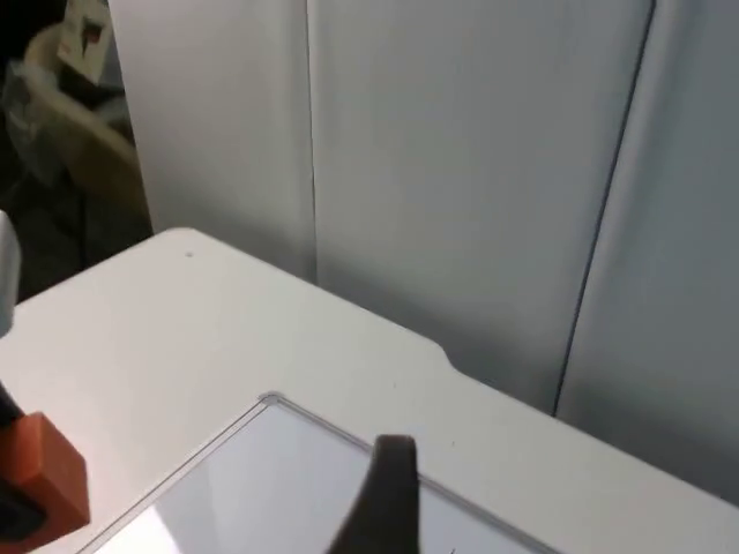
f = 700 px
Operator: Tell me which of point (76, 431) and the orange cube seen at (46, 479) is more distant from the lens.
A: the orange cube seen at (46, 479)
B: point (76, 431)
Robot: B
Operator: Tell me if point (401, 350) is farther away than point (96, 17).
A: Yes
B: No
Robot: B
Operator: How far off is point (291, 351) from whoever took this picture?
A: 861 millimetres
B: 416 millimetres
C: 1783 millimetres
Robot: A
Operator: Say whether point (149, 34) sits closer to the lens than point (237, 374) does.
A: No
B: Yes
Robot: A
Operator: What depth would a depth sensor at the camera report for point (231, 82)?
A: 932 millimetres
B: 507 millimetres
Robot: A
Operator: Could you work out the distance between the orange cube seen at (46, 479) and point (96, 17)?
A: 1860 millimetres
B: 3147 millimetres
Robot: A
